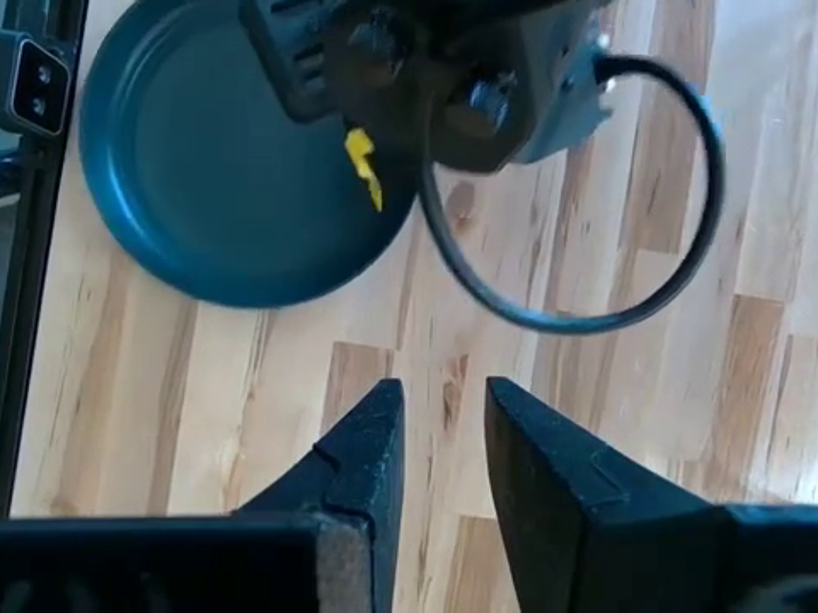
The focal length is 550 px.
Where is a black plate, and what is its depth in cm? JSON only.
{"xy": [232, 196], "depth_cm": 34.3}
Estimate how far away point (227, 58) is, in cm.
33.7
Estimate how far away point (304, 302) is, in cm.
33.6
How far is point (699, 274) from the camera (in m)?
0.376
